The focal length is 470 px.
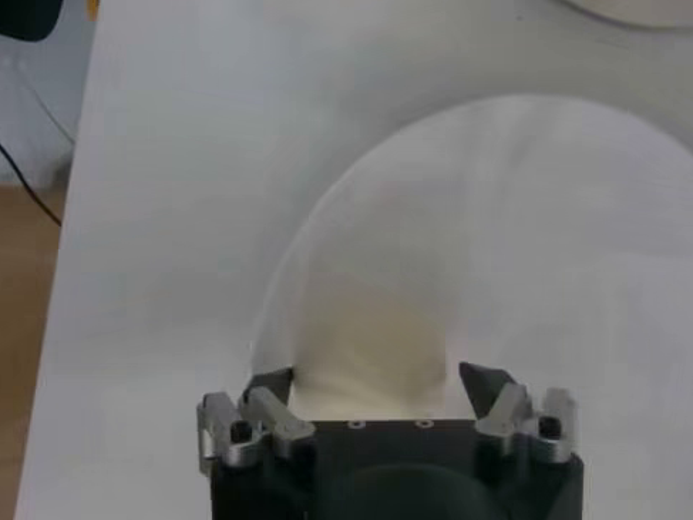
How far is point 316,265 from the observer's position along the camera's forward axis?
0.233 metres

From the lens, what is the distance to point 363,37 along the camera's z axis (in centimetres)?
25.2

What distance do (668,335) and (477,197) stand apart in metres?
0.148

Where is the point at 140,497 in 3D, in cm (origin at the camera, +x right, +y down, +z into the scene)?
(-10.8, 12.5, 24.5)

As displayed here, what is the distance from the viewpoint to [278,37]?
246 mm

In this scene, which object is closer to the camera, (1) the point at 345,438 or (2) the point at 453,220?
(1) the point at 345,438

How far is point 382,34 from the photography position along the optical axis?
0.830 ft

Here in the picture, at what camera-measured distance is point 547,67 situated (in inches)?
10.49

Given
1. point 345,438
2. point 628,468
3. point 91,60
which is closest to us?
point 345,438

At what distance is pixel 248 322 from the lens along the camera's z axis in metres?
0.249

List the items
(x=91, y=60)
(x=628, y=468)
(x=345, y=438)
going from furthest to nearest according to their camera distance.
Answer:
1. (x=628, y=468)
2. (x=91, y=60)
3. (x=345, y=438)

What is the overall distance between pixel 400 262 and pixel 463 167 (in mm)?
59

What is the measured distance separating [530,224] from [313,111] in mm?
134

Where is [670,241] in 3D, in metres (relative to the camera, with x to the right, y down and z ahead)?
(0.189, -0.011, 0.267)

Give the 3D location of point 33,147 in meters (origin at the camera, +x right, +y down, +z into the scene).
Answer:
(-0.488, -0.175, 0.741)

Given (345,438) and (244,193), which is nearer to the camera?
(345,438)

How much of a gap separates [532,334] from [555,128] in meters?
0.114

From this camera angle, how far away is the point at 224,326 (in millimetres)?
247

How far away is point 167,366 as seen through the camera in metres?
0.244

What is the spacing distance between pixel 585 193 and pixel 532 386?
0.375 ft

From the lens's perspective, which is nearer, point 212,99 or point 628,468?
point 212,99

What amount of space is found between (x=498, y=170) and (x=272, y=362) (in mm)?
155

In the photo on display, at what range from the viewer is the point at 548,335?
26.7cm
